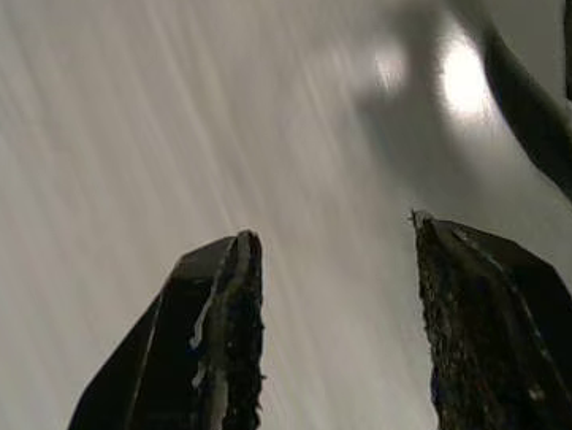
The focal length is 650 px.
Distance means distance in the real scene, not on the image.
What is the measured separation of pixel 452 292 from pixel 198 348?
3.7 cm

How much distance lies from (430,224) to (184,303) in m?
0.044

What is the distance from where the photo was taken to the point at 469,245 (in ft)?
0.291

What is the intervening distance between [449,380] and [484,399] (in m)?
0.019

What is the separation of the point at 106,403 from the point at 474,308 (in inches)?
1.75

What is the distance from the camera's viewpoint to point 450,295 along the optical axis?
90 millimetres

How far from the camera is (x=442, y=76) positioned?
0.421 metres

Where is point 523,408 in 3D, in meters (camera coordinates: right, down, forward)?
(0.024, 0.020, 0.067)

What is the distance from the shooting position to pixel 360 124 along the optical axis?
435mm

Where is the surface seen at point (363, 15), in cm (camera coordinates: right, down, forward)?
(5.1, -13.2, 42.2)

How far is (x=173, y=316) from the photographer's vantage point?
77 mm

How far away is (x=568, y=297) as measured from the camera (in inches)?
2.96

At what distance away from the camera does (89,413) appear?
0.223 feet

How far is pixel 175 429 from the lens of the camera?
0.065 meters

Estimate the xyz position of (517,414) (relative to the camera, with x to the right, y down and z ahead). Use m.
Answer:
(0.024, 0.021, 0.068)

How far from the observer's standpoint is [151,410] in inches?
2.64
